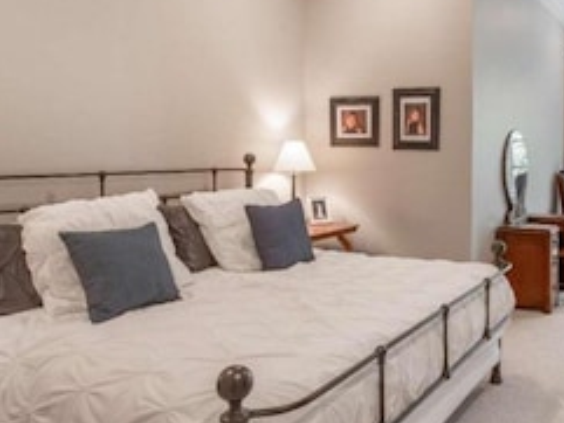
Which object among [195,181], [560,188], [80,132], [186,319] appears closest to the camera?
[186,319]

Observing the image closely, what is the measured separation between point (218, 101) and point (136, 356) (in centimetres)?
255

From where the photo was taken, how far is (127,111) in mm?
3715

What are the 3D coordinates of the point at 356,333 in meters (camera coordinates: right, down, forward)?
(0.30, 0.44, 2.06)

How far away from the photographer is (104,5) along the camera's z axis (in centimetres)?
352

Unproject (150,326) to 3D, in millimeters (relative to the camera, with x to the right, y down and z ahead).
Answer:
(-440, 420, 2375)

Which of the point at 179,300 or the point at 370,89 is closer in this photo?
the point at 179,300

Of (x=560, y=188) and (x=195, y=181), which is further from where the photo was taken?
(x=560, y=188)

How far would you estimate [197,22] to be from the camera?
4005 millimetres

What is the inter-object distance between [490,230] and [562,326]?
962 mm

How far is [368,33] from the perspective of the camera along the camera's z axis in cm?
445

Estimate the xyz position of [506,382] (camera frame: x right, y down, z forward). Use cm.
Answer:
(135, 103, 315)

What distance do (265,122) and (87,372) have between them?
9.58 feet

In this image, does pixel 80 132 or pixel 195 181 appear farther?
pixel 195 181

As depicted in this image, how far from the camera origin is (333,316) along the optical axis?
89.8 inches

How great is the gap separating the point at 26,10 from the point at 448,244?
3012 mm

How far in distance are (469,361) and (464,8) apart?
104 inches

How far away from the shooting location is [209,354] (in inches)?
78.0

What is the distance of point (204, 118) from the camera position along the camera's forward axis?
4.15 m

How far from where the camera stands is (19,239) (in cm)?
287

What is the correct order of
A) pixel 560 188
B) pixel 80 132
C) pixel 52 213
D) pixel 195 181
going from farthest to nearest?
pixel 560 188
pixel 195 181
pixel 80 132
pixel 52 213

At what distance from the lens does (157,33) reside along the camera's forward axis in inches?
149

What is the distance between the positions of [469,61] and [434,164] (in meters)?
0.85
